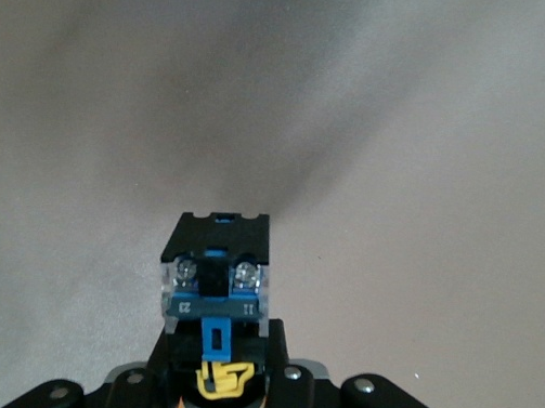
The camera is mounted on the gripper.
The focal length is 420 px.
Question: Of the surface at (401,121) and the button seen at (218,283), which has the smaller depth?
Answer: The button seen at (218,283)

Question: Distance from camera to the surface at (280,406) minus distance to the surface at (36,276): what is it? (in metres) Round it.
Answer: About -0.12 metres

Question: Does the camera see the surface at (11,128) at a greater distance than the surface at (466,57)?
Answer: No

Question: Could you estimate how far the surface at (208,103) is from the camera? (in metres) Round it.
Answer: About 0.22 metres

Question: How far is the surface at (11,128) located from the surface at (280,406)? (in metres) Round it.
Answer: About 0.20 metres

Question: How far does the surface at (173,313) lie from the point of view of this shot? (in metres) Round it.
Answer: About 0.12 metres

